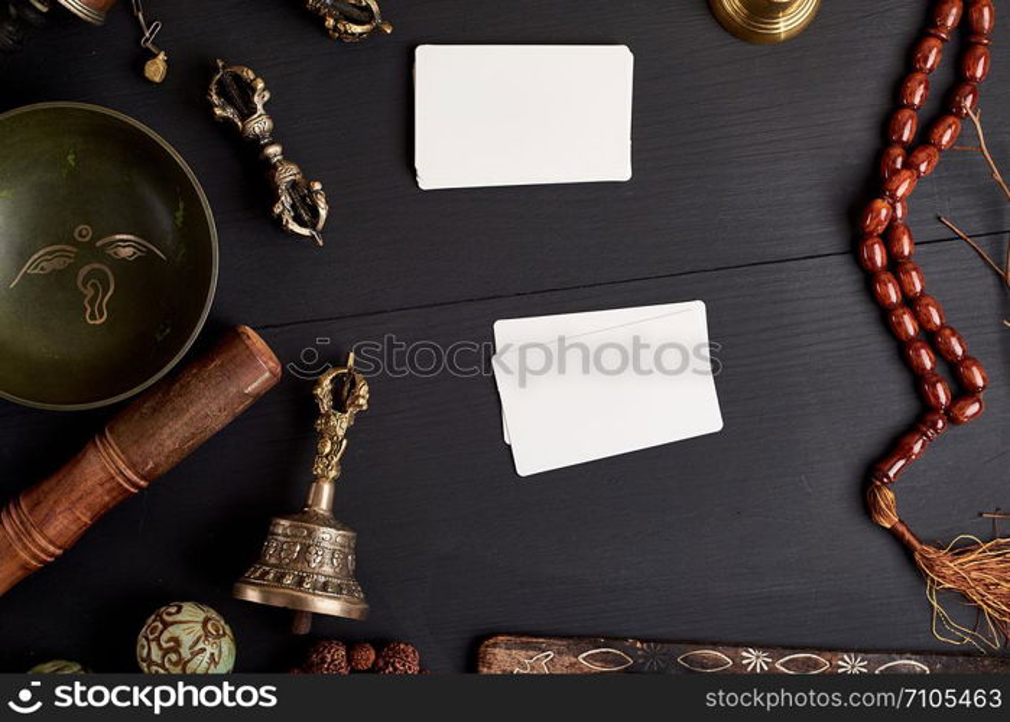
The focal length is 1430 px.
**Question:** Planning a pinch grasp: is the painted decorative ball at pixel (185, 641) narrower than the 2 cm finger gap?
[1] Yes [2] No
**Answer:** [2]

**Question:** Depth to the brass bell, please.
[1] 57.1 cm [2] 28.8 cm [3] 14.5 cm [4] 113.2 cm
**Answer:** [1]

**Question:** Longest side of the brass bell — how long?
[1] 11.3 cm [2] 5.2 cm
**Answer:** [1]

